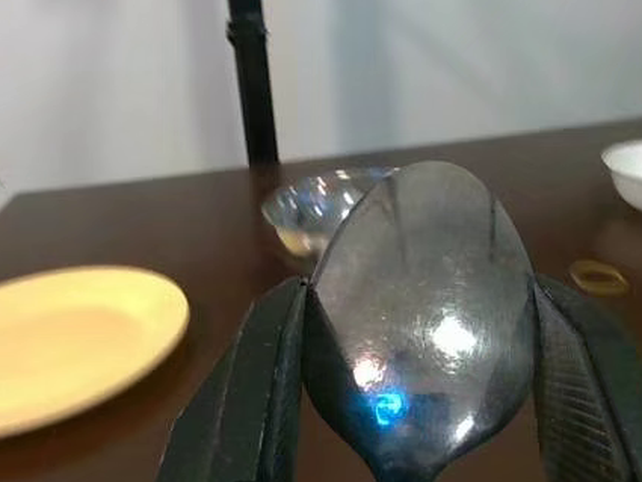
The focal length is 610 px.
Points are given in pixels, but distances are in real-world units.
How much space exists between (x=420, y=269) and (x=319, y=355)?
2.2 centimetres

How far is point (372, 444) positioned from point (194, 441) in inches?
1.27

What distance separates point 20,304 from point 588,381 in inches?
20.49

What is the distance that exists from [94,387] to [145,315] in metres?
0.10

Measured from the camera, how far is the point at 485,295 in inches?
3.99

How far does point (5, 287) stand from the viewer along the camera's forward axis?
0.53 metres

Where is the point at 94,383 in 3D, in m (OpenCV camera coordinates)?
(-0.144, 0.090, 0.398)

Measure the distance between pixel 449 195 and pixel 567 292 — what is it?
2.8 cm

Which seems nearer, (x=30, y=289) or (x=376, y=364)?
(x=376, y=364)

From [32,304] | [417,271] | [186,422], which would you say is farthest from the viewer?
[32,304]

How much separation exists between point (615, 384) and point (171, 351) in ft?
1.28

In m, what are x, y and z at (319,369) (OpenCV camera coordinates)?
(0.000, 0.021, 0.102)

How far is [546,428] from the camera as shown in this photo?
0.09m

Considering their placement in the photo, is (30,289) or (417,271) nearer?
(417,271)

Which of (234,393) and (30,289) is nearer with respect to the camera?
(234,393)

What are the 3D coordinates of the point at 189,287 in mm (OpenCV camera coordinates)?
(-110, 38, 523)

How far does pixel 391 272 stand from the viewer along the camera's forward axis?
104 millimetres

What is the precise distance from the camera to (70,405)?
0.38 m

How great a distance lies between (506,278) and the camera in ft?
0.34

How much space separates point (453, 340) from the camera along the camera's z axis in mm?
97

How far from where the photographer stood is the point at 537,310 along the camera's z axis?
101 millimetres

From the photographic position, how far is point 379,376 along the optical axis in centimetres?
9.6

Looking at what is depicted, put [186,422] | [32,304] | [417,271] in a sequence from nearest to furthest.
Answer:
[186,422]
[417,271]
[32,304]
